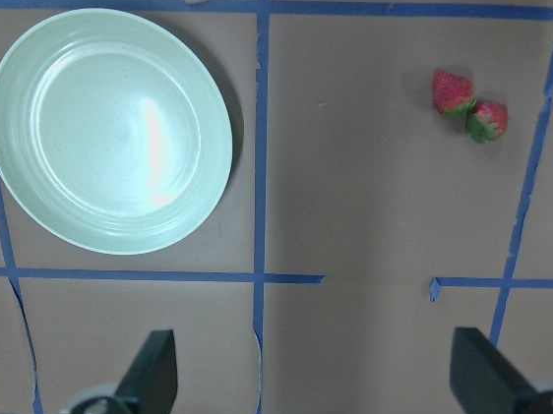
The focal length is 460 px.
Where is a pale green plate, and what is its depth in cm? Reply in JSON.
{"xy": [108, 124], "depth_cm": 38.8}
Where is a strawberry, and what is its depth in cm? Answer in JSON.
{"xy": [454, 99], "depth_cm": 35.9}
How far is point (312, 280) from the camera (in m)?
0.445
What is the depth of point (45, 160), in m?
0.395
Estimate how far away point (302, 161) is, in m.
0.403
